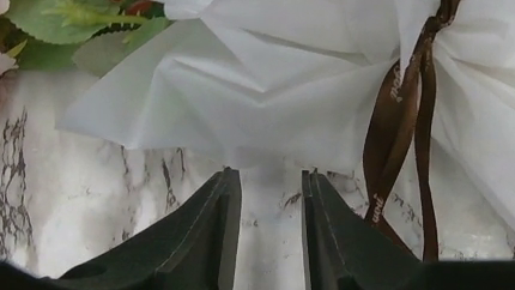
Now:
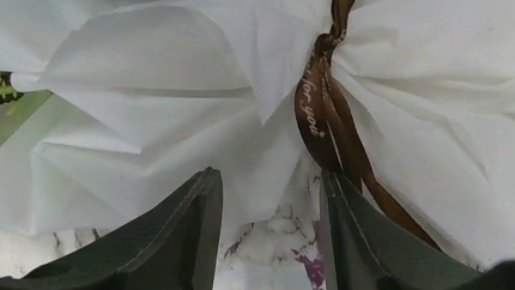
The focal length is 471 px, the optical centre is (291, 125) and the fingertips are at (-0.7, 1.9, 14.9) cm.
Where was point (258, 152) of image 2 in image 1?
[353, 112]
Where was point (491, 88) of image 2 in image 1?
out of view
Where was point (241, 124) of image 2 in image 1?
[348, 82]
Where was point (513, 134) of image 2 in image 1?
out of view
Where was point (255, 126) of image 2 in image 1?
[361, 87]
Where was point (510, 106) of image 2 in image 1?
out of view
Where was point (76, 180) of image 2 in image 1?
[190, 102]
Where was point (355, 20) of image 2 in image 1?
[464, 9]
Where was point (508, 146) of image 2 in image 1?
out of view
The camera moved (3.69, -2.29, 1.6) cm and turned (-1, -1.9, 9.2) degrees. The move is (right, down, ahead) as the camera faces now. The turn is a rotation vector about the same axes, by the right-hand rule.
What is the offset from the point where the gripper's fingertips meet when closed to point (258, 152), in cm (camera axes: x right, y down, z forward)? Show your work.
Match in image 1: (353, 112)
Lens distortion: small
With the camera's turn undone = (353, 112) rotated by (1, 1.9, -9.2) degrees = (365, 93)
Shift in x = 365 - 258 = 107 px
Pixels from centre = 365 - 291 = 74 px
Depth = (focal length * move right - pixels from centre * move ahead) / shift = (471 * 3.69 - 74 * 1.6) / 107 = (1737.99 - 118.4) / 107 = 1619.59 / 107 = 15.1 cm
Right of the camera = (x - centre x) * depth / focal length = (258 - 291) * 15.1 / 471 = -1.1 cm
Down from the camera = (y - centre y) * depth / focal length = (152 - 125) * 15.1 / 471 = 0.9 cm
From the fingertips = (right, down, depth) - fingertips = (-1.1, 0.9, 15.1) - (-0.7, 1.9, 14.9) = (-0.4, -1.0, 0.2) cm
If I closed now, would that point be between the fingertips? maybe
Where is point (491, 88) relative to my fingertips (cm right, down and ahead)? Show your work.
Match in image 1: out of view, so can't triangulate
Depth: about 13.9 cm
Right of the camera = (x - centre x) * depth / focal length = (491 - 291) * 13.9 / 471 = 5.9 cm
Down from the camera = (y - centre y) * depth / focal length = (88 - 125) * 13.9 / 471 = -1.1 cm
From the fingertips = (right, down, depth) - fingertips = (5.9, -1.1, 13.9) - (-0.7, 1.9, 14.9) = (6.6, -3.0, -1.0) cm
If I closed now, would that point be between the fingertips? no
